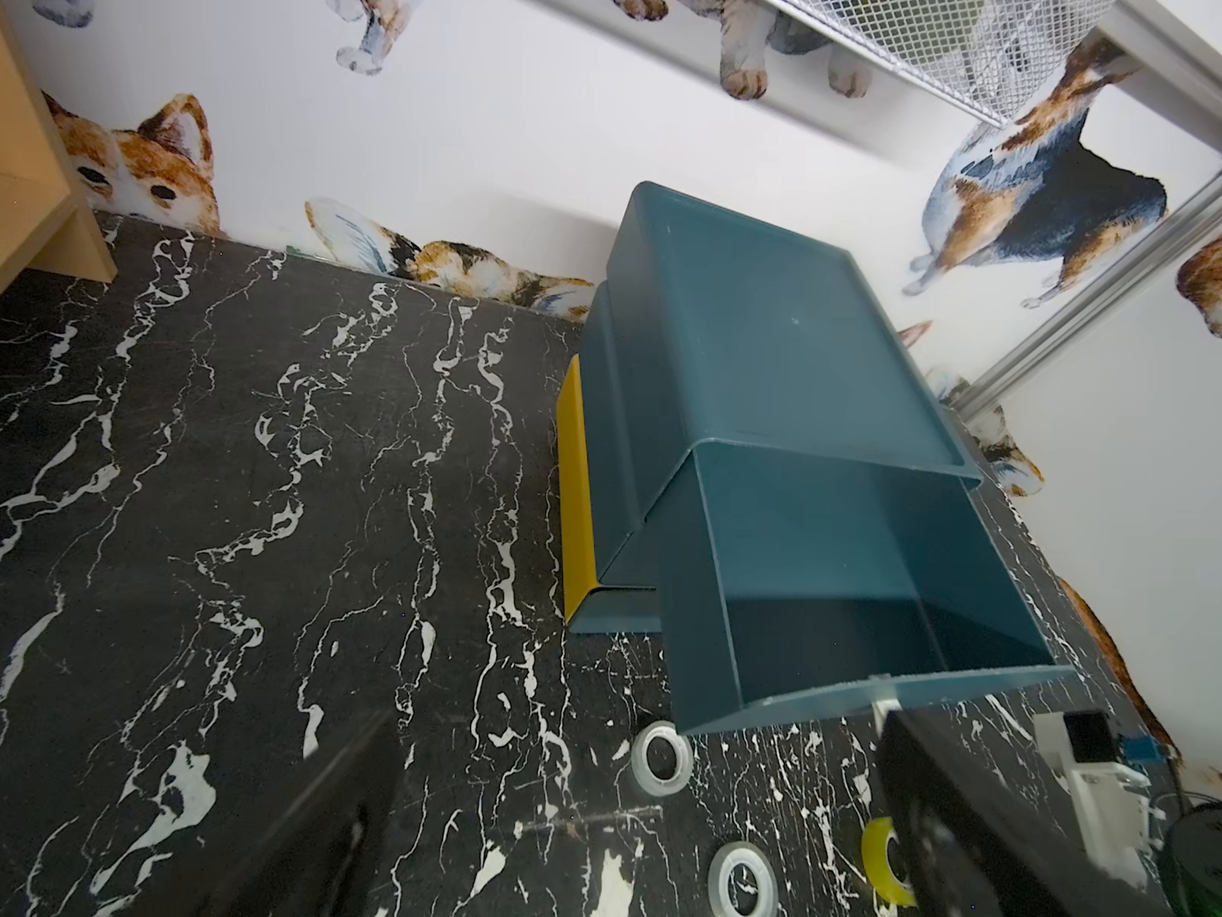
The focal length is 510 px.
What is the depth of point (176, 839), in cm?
25.2
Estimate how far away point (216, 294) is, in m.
0.430
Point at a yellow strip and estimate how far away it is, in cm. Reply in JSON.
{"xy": [580, 568], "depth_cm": 35.8}
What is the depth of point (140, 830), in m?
0.249
